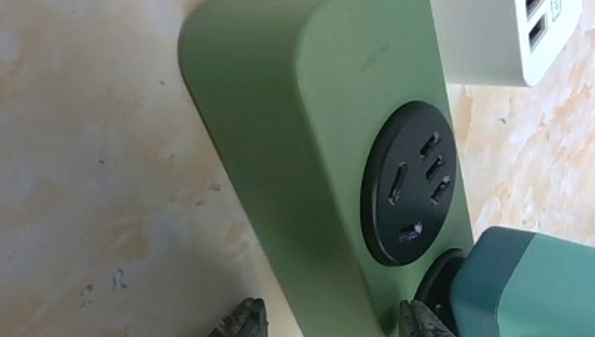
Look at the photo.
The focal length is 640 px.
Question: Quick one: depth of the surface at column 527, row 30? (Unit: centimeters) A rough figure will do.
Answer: Roughly 17 centimeters from the viewpoint.

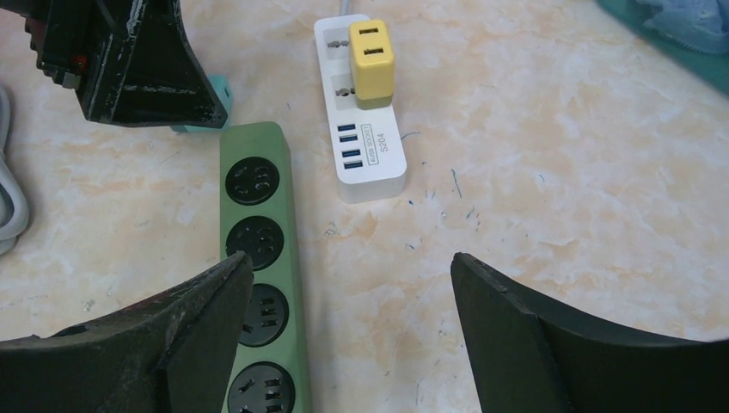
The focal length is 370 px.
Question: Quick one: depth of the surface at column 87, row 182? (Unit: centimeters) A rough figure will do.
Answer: Roughly 29 centimeters from the viewpoint.

